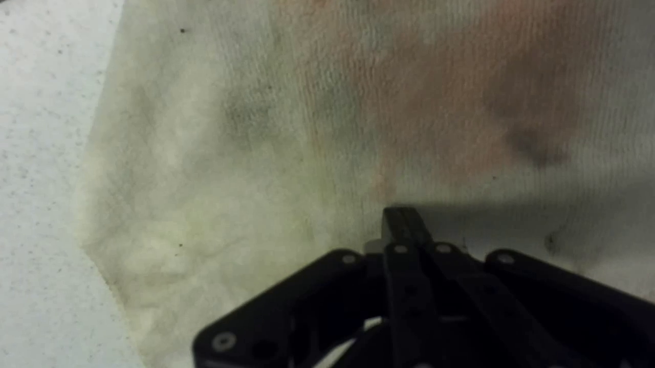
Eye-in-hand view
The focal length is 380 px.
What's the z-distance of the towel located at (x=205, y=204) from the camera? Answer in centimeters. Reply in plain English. The towel located at (x=205, y=204) lies at roughly 18.3 cm from the camera.
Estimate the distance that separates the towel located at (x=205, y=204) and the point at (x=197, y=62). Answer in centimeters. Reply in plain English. Measured point to point, the towel located at (x=205, y=204) and the point at (x=197, y=62) are 6.6 cm apart.
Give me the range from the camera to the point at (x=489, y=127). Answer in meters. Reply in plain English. The depth of the point at (x=489, y=127) is 0.152 m.
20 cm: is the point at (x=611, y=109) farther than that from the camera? No
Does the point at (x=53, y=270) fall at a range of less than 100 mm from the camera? No
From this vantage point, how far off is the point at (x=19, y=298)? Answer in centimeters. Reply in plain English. The point at (x=19, y=298) lies at roughly 22.9 cm from the camera.
